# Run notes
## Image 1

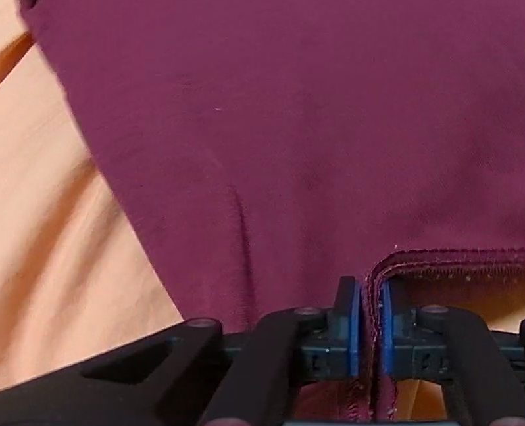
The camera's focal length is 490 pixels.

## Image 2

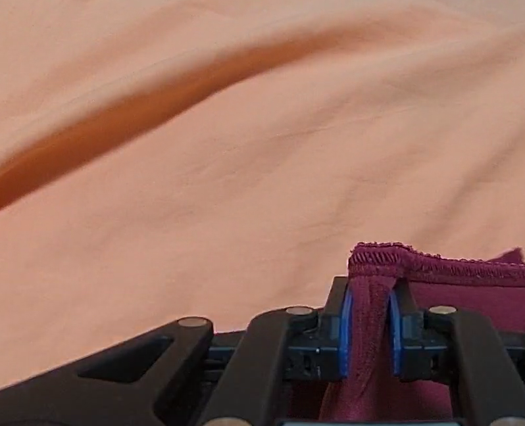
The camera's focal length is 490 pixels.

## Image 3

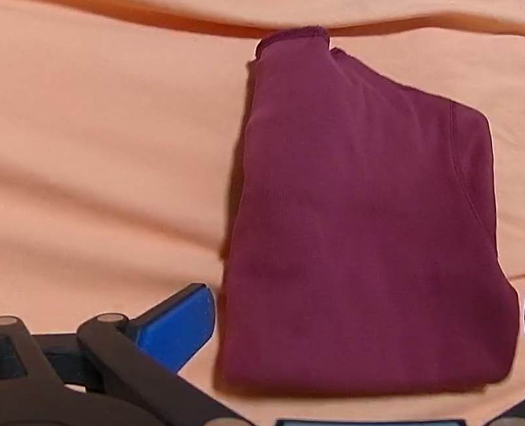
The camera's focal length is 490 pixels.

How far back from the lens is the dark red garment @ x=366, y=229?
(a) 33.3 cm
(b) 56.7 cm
(a)
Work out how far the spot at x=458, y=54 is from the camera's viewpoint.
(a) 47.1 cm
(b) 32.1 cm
(a)
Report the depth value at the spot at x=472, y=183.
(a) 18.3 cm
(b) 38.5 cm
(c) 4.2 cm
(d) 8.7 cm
(b)
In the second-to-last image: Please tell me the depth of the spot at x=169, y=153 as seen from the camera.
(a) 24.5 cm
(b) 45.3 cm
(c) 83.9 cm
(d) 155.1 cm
(a)
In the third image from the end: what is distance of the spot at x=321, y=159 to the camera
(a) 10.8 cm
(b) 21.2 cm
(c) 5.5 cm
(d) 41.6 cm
(b)
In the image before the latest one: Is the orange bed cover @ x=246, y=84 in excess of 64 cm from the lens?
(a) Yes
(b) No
(b)
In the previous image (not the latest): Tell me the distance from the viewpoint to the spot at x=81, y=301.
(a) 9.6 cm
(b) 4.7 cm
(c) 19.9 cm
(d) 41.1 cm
(c)
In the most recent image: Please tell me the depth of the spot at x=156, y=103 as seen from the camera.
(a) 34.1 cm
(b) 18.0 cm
(a)
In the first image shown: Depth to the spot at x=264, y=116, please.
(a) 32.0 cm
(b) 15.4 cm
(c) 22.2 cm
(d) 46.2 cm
(c)
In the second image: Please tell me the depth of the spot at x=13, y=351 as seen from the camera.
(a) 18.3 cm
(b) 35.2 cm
(a)
